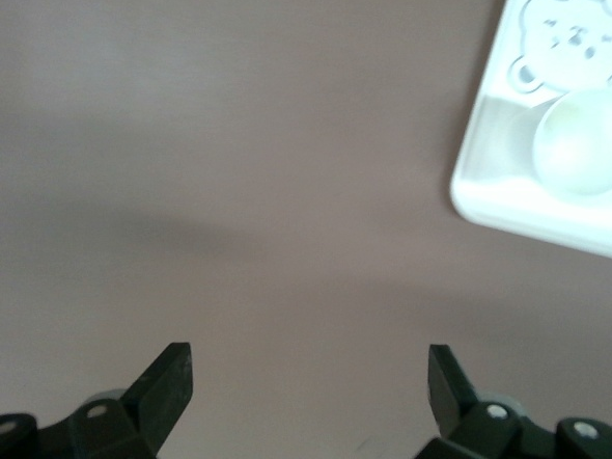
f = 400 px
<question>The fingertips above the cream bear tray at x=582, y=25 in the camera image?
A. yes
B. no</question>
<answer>B</answer>
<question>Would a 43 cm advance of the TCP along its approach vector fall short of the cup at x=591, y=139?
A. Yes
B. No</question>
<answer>B</answer>
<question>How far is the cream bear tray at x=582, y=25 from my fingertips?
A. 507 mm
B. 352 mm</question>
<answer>B</answer>
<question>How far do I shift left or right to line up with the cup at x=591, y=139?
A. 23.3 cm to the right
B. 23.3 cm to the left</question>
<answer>A</answer>
